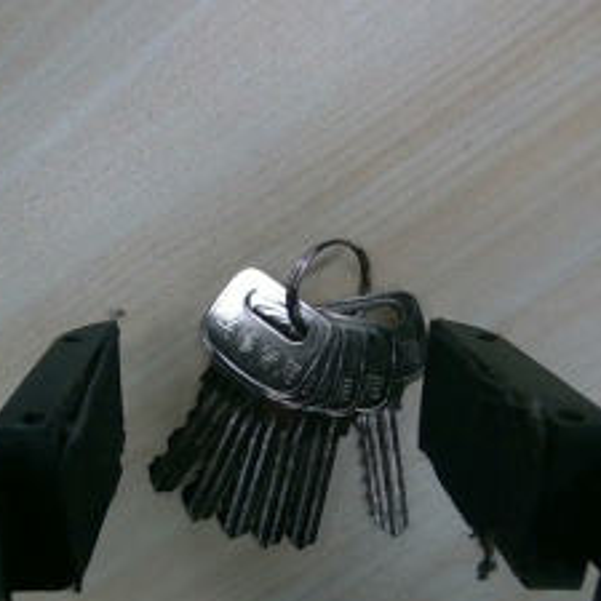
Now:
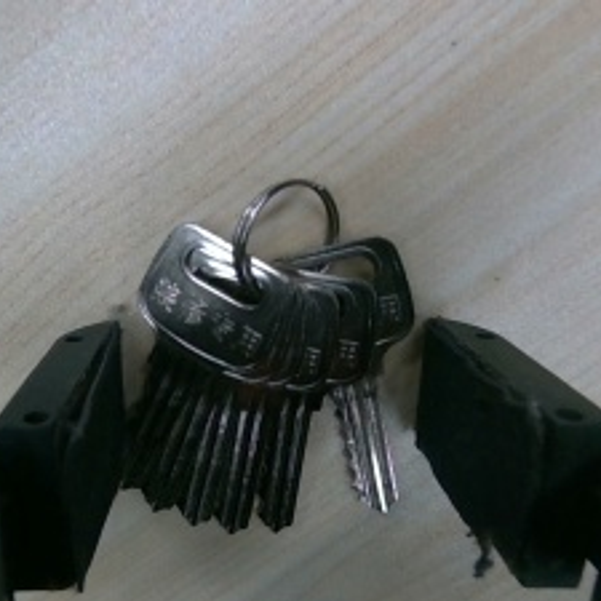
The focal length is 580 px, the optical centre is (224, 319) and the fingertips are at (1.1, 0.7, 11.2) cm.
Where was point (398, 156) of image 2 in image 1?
[420, 228]
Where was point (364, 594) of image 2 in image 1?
out of view
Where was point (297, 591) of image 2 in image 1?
out of view
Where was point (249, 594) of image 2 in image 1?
out of view
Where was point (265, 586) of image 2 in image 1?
out of view
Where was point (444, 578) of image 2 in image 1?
out of view
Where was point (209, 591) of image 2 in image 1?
out of view
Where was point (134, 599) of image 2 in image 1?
out of view
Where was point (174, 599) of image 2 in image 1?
out of view
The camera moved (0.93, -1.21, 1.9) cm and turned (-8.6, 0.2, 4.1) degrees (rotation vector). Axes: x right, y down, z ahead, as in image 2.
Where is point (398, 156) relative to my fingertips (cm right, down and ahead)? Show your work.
Same point in image 1: (420, 228)
Lens distortion: small
Corrected for the turn = (420, 228) rotated by (8.6, -0.2, -4.1) degrees = (415, 122)
Parallax in y = 122 - 156 = -34 px
Pixels from centre = 122 - 319 = -197 px
Depth = (focal length * move down - pixels from centre * move ahead) / parallax = (580 * (-1.21) - (-197) * 1.9) / (-34) = (-701.8 - (-374.3)) / (-34) = -327.5 / (-34) = 9.6 cm
Right of the camera = (x - centre x) * depth / focal length = (398 - 224) * 9.6 / 580 = 2.9 cm
Down from the camera = (y - centre y) * depth / focal length = (156 - 319) * 9.6 / 580 = -2.7 cm
Offset = (right, down, depth) - fingertips = (2.9, -2.7, 9.6) - (1.1, 0.7, 11.2) = (1.8, -3.4, -1.6) cm
Would closing now pinch that exact spot? no
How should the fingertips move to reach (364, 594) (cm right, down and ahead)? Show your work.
Same point in image 1: out of view, so can't triangulate
Depth ≈ 11.8 cm
Right of the camera = (x - centre x) * depth / focal length = (364 - 224) * 11.8 / 580 = 2.8 cm
Down from the camera = (y - centre y) * depth / focal length = (594 - 319) * 11.8 / 580 = 5.6 cm
Offset = (right, down, depth) - fingertips = (2.8, 5.6, 11.8) - (1.1, 0.7, 11.2) = (1.7, 4.9, 0.6) cm
Would closing now pinch that exact spot? no
